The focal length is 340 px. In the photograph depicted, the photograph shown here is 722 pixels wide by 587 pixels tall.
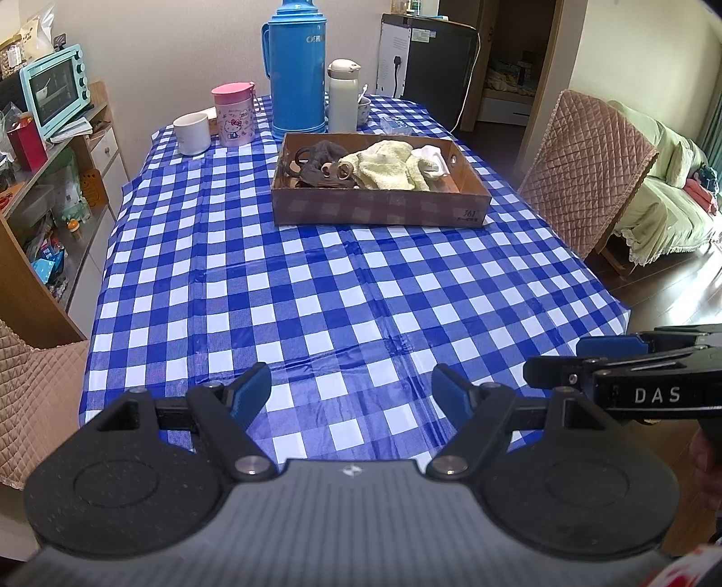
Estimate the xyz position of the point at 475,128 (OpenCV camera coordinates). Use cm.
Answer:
(120.2, -155.3, 288.1)

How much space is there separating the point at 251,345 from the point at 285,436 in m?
0.11

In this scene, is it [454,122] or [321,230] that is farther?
[454,122]

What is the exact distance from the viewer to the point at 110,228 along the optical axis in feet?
3.57

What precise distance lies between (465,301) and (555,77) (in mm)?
2138

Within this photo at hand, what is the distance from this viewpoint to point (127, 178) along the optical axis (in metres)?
1.28

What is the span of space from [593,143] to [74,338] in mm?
1758

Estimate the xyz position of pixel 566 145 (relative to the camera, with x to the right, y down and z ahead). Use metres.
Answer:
(0.751, -0.496, 0.934)

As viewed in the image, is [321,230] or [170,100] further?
[170,100]

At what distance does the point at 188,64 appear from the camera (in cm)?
104.5

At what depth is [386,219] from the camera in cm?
50.8

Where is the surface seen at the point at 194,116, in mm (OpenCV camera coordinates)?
(-365, -395, 647)

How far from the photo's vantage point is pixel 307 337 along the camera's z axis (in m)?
0.38

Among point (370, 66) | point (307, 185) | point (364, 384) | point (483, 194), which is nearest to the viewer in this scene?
point (364, 384)

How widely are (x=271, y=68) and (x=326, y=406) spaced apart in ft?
2.24

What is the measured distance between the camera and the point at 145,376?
322 mm

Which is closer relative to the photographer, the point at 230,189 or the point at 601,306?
the point at 601,306

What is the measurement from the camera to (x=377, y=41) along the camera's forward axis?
1.19 meters

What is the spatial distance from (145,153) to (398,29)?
1.22 metres

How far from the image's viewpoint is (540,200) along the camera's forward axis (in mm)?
1111

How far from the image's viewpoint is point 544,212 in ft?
3.63

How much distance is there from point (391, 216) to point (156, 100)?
1285 mm

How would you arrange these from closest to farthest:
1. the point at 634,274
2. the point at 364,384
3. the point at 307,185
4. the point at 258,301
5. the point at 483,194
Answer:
the point at 364,384 < the point at 258,301 < the point at 483,194 < the point at 307,185 < the point at 634,274
